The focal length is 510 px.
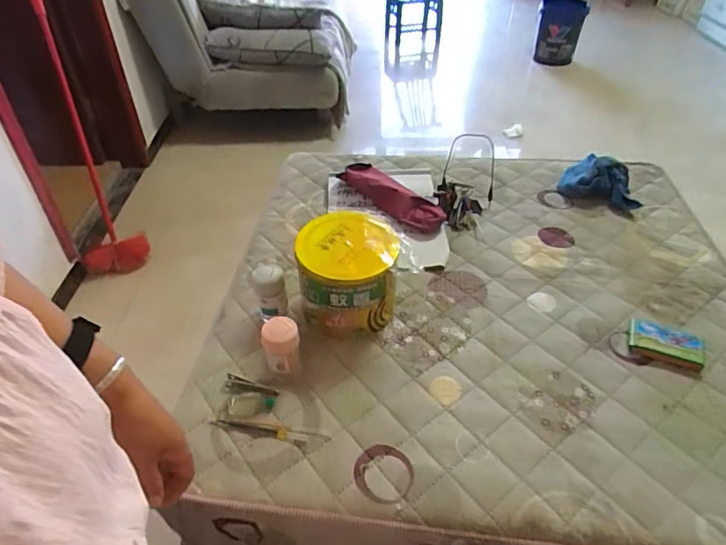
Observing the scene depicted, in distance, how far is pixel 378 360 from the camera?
71.3 centimetres

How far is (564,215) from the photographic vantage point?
3.179ft

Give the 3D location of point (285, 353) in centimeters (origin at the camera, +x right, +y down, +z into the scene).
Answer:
(-10.0, 10.3, 65.1)

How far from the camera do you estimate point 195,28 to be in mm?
2588

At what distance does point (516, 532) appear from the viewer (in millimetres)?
547

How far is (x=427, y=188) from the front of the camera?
3.394 feet

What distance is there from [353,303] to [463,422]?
208 millimetres

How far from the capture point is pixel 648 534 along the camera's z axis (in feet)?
1.76

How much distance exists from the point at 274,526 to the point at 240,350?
0.24 meters

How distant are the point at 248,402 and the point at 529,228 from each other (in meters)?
0.58

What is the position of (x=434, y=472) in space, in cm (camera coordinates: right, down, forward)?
(8.2, 22.9, 59.0)

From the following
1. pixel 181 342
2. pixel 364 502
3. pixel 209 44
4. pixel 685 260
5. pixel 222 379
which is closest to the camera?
pixel 364 502

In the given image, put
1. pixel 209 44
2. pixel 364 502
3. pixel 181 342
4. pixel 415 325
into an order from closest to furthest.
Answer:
pixel 364 502 → pixel 415 325 → pixel 181 342 → pixel 209 44

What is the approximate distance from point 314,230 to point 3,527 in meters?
0.59

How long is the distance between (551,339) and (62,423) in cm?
64.6

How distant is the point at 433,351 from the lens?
72.4 centimetres

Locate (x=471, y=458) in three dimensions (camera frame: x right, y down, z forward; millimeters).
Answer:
(127, 217, 603)

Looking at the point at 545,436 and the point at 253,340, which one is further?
the point at 253,340

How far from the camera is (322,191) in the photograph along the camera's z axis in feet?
3.47

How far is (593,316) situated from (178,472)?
1.980ft

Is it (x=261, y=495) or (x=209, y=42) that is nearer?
(x=261, y=495)

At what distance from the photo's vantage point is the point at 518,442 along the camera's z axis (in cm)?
61.5

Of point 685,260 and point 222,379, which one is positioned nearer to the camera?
point 222,379
